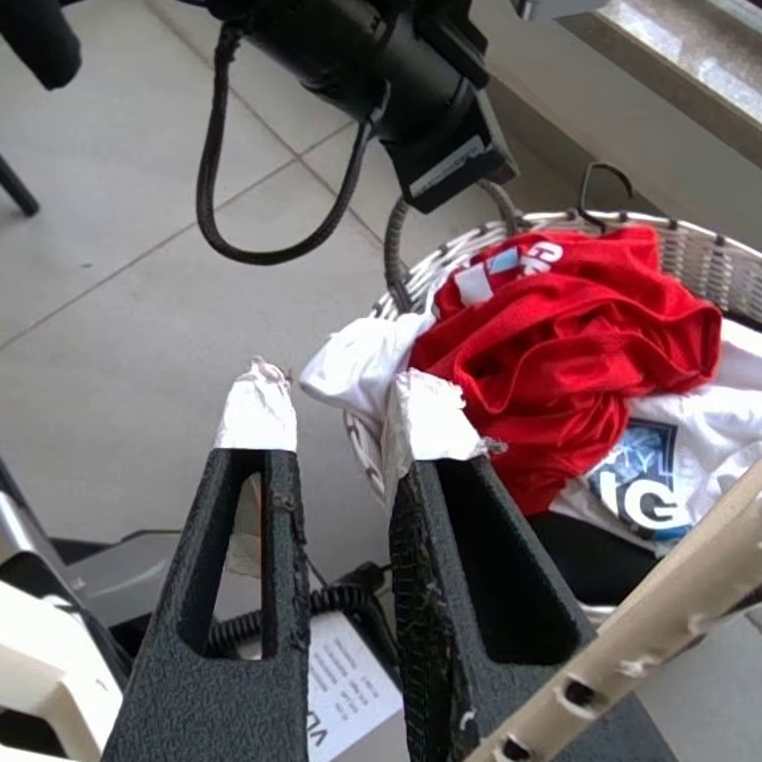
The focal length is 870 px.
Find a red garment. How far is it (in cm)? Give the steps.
Pixel: (590, 331)
Edges: (492, 248), (627, 419)
Span in the image = √((627 − 492)² + (419 − 248)²) = 218 px
Actual span ≈ 15.2 cm
Distance from the camera = focal length × actual span / span in the image = 870 × 15.2 / 218 = 60.7 cm
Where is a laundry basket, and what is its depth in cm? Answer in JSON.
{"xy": [761, 296], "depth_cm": 67.5}
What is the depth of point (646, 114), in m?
0.919
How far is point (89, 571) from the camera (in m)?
0.793
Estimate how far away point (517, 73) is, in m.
1.089
